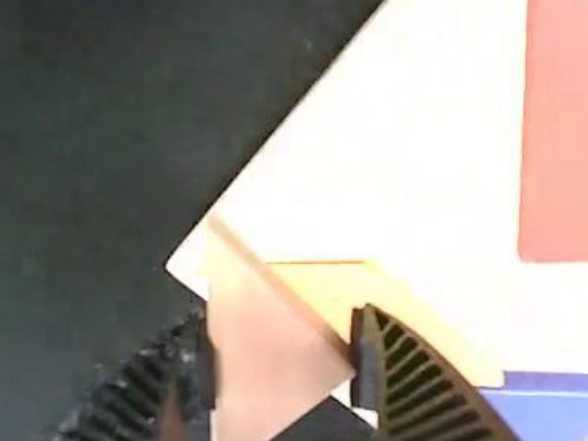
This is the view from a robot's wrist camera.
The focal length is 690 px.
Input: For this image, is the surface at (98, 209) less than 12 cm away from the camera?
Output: No
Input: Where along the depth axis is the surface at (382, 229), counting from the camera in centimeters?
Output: 16.9 cm
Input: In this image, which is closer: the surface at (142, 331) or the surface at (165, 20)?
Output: The surface at (165, 20)
